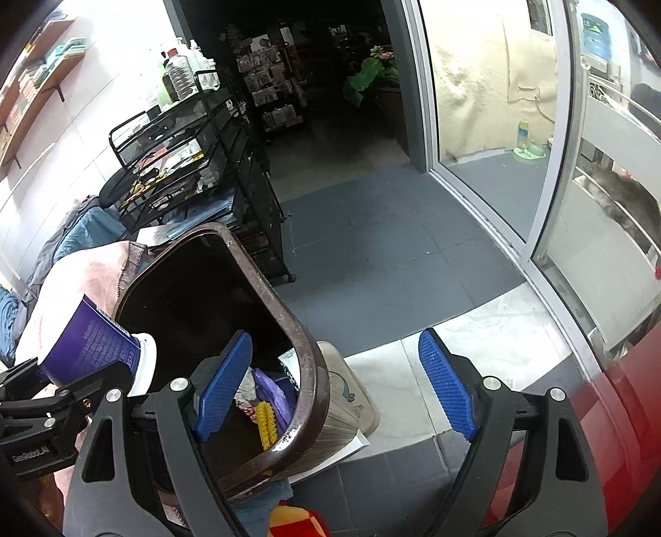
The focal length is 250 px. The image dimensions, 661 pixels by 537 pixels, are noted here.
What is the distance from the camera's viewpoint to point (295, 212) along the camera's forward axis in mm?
1435

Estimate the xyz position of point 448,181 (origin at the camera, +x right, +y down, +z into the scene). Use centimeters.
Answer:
(61.9, -47.0, 123.6)

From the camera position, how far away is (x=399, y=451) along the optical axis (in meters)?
0.57

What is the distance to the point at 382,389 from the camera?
27.64 inches

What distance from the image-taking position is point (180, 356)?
0.34m

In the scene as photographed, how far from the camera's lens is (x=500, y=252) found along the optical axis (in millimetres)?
902

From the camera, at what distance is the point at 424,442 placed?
569mm

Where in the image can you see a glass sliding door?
[517,186]

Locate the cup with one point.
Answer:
(95, 343)

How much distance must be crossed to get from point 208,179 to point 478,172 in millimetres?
1321

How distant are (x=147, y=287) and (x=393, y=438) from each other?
2.299 feet

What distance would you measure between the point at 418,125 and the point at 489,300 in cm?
95.8

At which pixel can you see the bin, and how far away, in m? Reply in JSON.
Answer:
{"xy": [269, 397], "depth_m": 0.367}

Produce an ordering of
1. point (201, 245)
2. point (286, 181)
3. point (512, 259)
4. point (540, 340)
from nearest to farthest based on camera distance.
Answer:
point (201, 245), point (540, 340), point (512, 259), point (286, 181)

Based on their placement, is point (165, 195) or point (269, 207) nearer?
point (165, 195)

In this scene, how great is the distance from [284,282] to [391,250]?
1.585 feet

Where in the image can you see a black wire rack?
(198, 165)

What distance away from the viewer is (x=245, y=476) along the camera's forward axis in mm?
107

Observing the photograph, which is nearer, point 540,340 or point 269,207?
point 540,340

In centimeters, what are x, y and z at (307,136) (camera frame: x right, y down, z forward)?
(-29.4, -136.0, 239.2)

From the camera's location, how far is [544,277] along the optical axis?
68.7 centimetres
